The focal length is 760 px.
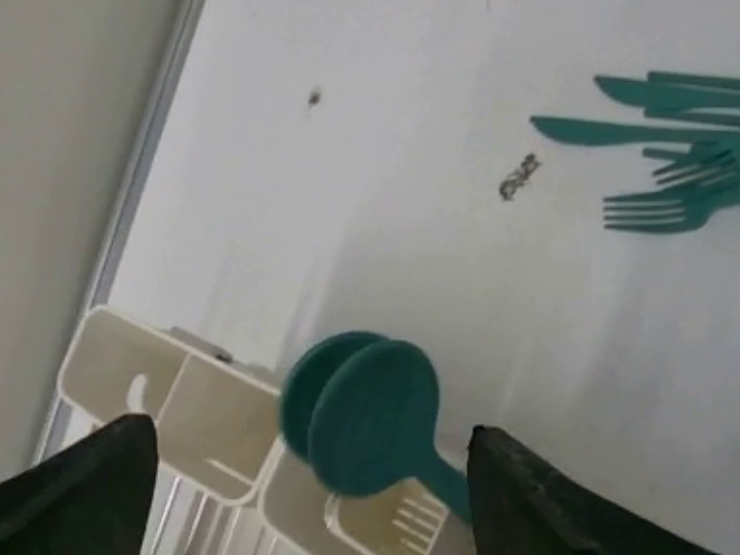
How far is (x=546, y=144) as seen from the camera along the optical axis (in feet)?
1.408

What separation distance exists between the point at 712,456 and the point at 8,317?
0.516 metres

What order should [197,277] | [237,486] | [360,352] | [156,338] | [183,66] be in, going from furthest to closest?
1. [183,66]
2. [197,277]
3. [156,338]
4. [237,486]
5. [360,352]

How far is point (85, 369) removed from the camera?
1.082 feet

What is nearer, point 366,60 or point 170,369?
point 170,369

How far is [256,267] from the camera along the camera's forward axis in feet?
1.726

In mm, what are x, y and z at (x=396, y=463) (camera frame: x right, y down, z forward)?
(8, 54, 215)

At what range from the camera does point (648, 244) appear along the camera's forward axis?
1.271ft

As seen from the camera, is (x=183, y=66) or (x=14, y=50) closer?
(x=14, y=50)

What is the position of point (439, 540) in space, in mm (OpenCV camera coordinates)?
(21, 81, 227)

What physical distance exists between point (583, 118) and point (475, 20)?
0.100m

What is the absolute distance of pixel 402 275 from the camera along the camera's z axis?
461mm

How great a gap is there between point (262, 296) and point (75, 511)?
41.8cm

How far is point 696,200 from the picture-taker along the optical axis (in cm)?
37.8

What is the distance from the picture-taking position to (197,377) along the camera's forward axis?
30.5 centimetres

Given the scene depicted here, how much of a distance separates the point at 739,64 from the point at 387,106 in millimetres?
202

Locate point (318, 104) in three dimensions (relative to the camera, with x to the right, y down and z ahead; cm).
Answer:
(-3.6, -11.7, 52.7)

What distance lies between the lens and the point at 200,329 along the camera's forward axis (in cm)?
54.3

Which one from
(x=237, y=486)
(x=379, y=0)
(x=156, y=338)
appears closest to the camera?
(x=237, y=486)

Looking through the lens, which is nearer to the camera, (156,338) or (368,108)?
(156,338)

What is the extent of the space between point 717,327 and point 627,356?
1.71 inches

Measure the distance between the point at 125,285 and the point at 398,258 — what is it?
25.1cm

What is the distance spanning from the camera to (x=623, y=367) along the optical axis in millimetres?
380
